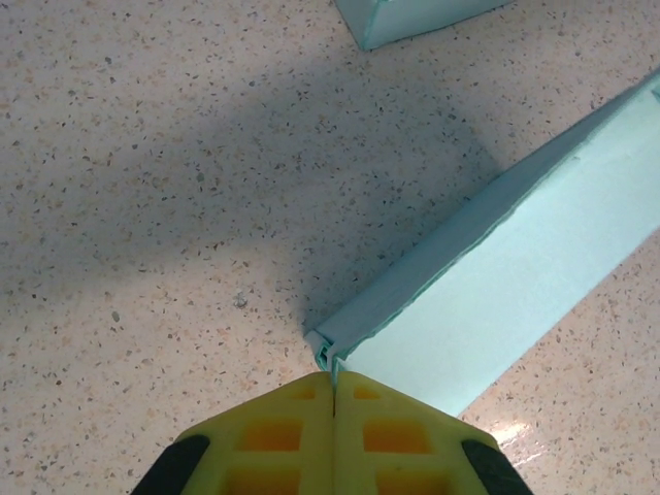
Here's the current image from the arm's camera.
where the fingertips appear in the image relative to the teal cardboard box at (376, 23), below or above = below
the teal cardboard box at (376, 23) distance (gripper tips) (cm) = 20.1
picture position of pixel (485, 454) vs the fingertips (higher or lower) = lower
